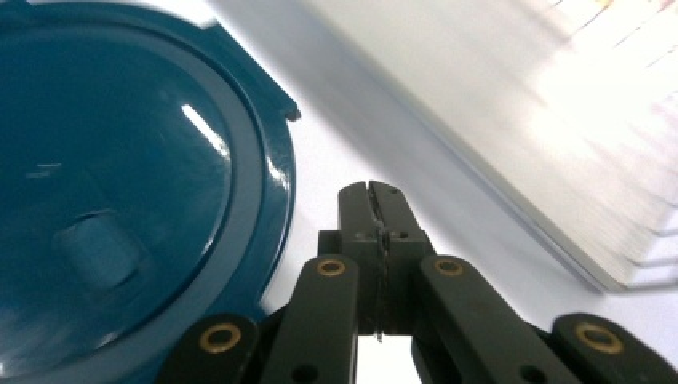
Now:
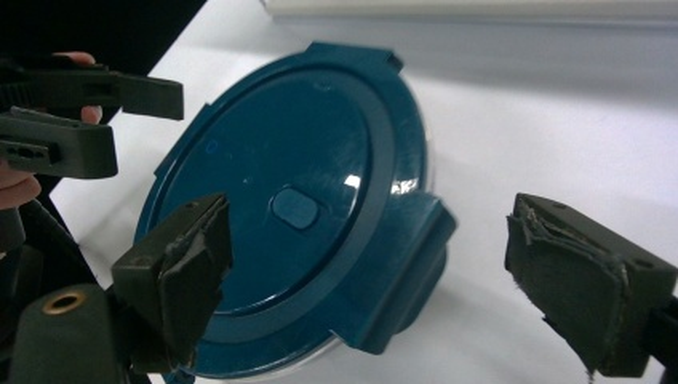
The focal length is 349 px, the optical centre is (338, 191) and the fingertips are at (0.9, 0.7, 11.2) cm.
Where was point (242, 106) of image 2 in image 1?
[73, 42]
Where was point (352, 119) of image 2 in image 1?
[219, 169]
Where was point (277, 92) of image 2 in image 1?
[132, 54]
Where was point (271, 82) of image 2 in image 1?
[135, 34]
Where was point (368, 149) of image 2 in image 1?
[224, 217]
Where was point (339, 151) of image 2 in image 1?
[189, 204]
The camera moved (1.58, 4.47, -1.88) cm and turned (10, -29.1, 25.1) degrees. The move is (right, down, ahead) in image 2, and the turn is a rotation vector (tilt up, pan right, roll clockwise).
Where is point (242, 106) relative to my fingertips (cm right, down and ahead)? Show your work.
Same point in image 1: (73, 42)
Lens distortion: small
Without the rotation = (73, 42) rotated by (-10, 29.1, -25.1) degrees = (273, 194)
Parallax in y = 194 - 106 = 88 px
Pixels from centre = 194 - 191 = 3 px
Depth = (focal length * move down - pixels from centre * move ahead) / parallax = (349 * 4.47 - 3 * (-1.88)) / 88 = (1560.03 - (-5.64)) / 88 = 1565.67 / 88 = 17.8 cm
Right of the camera = (x - centre x) * depth / focal length = (242 - 338) * 17.8 / 349 = -4.9 cm
Down from the camera = (y - centre y) * depth / focal length = (106 - 191) * 17.8 / 349 = -4.3 cm
Offset = (right, down, depth) - fingertips = (-4.9, -4.3, 17.8) - (0.9, 0.7, 11.2) = (-5.8, -5.0, 6.6) cm
Between the fingers? no
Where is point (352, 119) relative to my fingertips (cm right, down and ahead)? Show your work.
Same point in image 1: (219, 169)
Lens distortion: small
Without the rotation = (219, 169) rotated by (-10, 29.1, -25.1) degrees = (411, 242)
Parallax in y = 242 - 119 = 123 px
Pixels from centre = 242 - 191 = 51 px
Depth = (focal length * move down - pixels from centre * move ahead) / parallax = (349 * 4.47 - 51 * (-1.88)) / 123 = (1560.03 - (-95.88)) / 123 = 1655.91 / 123 = 13.5 cm
Right of the camera = (x - centre x) * depth / focal length = (352 - 338) * 13.5 / 349 = 0.5 cm
Down from the camera = (y - centre y) * depth / focal length = (119 - 191) * 13.5 / 349 = -2.8 cm
Offset = (right, down, depth) - fingertips = (0.5, -2.8, 13.5) - (0.9, 0.7, 11.2) = (-0.4, -3.5, 2.3) cm
Between the fingers? no
